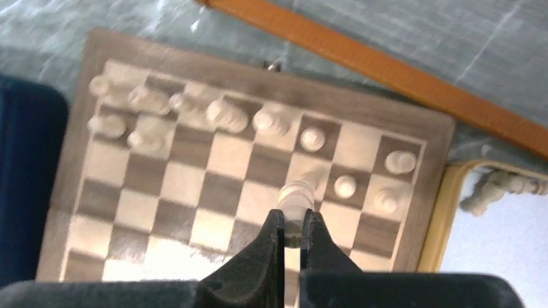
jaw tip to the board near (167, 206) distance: 168 mm
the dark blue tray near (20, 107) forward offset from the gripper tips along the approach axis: 117 mm
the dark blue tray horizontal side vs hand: Left
